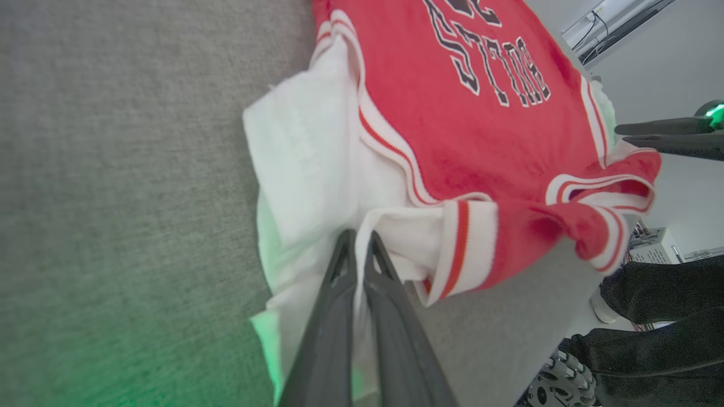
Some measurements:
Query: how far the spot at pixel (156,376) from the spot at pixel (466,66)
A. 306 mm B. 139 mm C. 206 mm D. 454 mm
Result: C
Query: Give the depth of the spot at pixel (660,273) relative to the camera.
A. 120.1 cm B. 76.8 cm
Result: B
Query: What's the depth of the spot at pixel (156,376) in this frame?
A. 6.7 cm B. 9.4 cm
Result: A
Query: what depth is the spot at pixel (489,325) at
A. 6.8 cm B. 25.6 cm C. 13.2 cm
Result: C
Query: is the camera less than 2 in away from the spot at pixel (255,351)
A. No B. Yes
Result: A
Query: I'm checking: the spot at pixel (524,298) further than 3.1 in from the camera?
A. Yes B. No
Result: A
